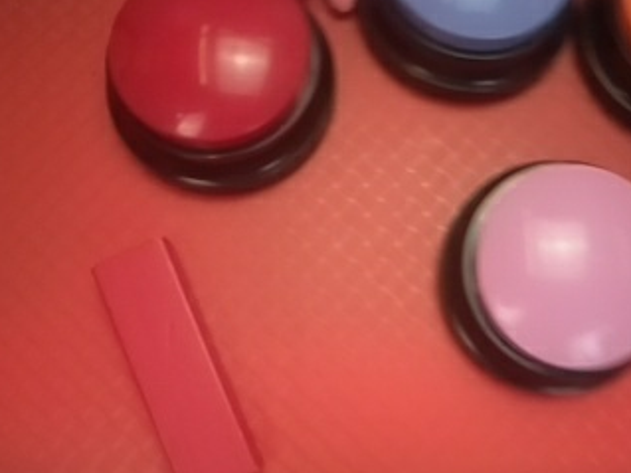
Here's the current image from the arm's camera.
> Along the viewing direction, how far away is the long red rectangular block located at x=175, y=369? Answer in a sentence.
The depth is 0.245 metres.
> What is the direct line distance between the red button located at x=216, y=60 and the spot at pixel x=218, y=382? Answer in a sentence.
I'd say 0.116 metres.
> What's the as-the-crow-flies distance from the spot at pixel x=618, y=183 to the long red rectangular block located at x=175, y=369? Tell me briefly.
Around 0.178 metres.
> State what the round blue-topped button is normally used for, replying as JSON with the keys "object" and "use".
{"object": "blue-topped button", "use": "being pressed to trigger a response such as a sound or signal"}
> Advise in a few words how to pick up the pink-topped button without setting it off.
Grip its black base by the sides.
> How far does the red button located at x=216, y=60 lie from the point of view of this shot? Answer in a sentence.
I'd estimate 0.246 metres.
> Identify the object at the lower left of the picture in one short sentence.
It is a long red rectangular block.
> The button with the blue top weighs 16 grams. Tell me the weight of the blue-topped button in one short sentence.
The blue-topped button weighs 16 grams.
